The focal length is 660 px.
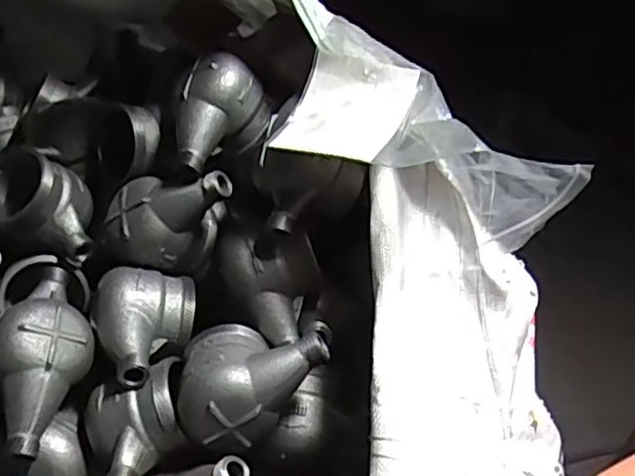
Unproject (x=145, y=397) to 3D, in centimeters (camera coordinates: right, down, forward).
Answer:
(-13.8, 12.7, 53.0)

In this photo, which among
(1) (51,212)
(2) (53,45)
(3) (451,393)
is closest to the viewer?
(3) (451,393)

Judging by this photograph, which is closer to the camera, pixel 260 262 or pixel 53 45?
pixel 260 262

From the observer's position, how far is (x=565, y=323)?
159.6cm

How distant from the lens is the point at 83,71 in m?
0.812

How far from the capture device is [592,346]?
5.399 ft

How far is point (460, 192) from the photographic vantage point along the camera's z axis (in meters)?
0.524

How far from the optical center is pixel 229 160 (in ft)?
2.015

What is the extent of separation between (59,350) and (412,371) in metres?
0.278

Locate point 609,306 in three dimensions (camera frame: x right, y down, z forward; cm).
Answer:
(67.5, 15.8, 153.1)

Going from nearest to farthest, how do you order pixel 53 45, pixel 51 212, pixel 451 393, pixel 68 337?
1. pixel 451 393
2. pixel 68 337
3. pixel 51 212
4. pixel 53 45

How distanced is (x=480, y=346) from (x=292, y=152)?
20.8cm

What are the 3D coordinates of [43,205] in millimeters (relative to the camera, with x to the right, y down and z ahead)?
(-246, -29, 595)

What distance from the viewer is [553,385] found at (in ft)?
5.757

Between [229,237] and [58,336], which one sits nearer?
[58,336]

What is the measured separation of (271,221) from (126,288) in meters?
0.144

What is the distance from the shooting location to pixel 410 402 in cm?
47.4

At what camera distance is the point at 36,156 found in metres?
0.598

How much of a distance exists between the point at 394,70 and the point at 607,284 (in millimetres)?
1143

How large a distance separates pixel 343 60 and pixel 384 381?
25.8cm

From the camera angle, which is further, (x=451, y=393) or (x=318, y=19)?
(x=318, y=19)

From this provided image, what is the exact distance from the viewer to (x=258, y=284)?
1.844 ft

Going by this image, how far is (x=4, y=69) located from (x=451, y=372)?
618 mm
